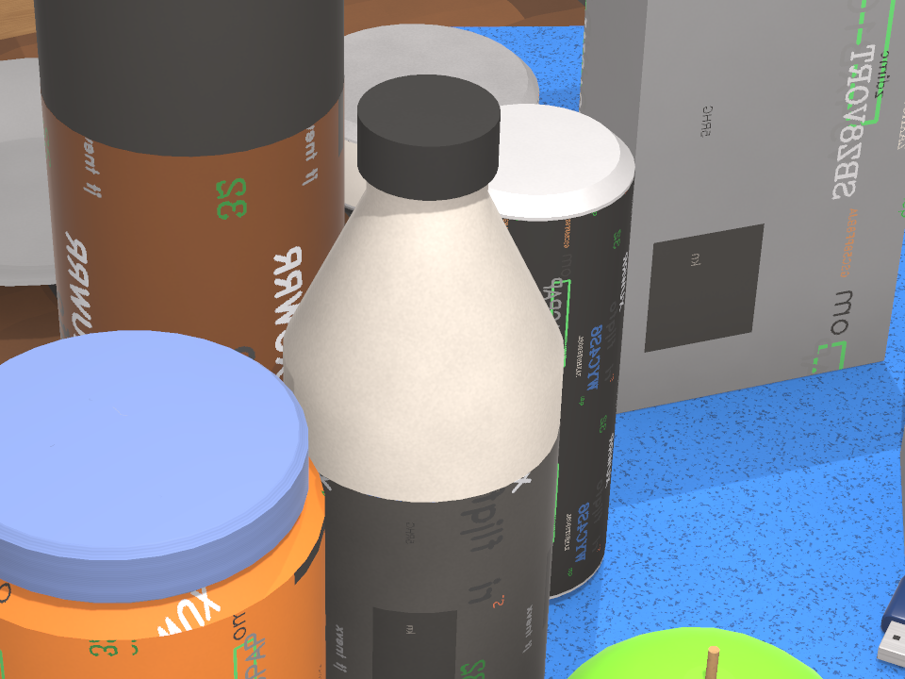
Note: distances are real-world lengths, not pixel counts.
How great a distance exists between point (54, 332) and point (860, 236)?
255 mm

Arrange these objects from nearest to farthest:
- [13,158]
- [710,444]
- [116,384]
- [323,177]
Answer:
[116,384], [323,177], [710,444], [13,158]

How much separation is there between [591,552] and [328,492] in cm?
15.8

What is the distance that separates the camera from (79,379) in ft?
1.755

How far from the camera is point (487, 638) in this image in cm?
57.0

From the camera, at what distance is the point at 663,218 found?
0.727m

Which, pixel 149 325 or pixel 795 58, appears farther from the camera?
pixel 795 58

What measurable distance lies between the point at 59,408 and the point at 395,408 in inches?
2.79

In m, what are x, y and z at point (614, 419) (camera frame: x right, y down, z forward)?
(0.044, 0.022, 0.674)

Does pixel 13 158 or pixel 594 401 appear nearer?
pixel 594 401

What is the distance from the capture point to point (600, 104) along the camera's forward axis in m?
0.730

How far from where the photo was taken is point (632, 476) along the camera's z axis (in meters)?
0.741

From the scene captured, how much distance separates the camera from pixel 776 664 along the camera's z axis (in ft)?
1.859

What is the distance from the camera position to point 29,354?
542 millimetres

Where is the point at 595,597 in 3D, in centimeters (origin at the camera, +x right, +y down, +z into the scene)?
(4.0, 7.2, 69.6)

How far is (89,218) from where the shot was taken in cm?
61.6

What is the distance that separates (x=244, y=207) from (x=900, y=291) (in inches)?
11.60
